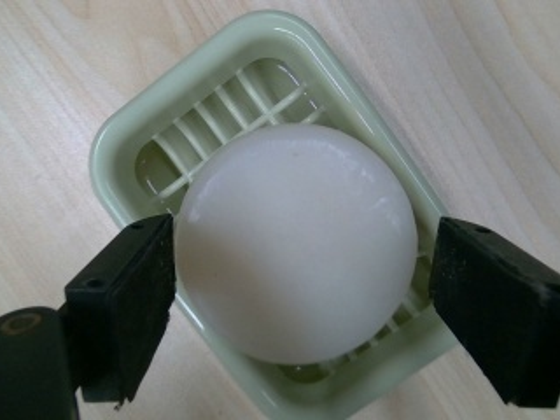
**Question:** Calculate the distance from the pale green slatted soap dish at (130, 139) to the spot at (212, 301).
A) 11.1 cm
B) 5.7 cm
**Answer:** B)

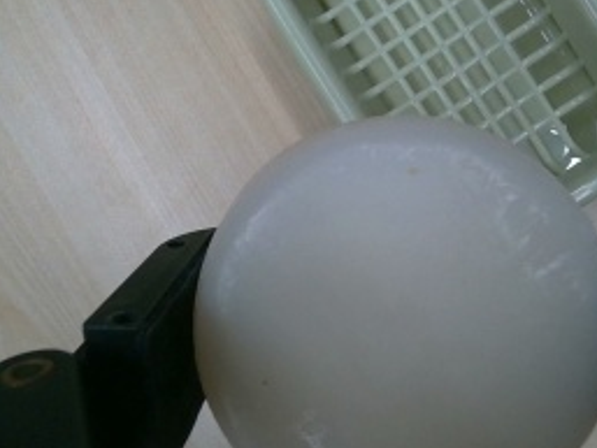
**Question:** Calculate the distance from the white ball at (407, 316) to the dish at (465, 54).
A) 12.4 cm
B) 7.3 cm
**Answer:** A)

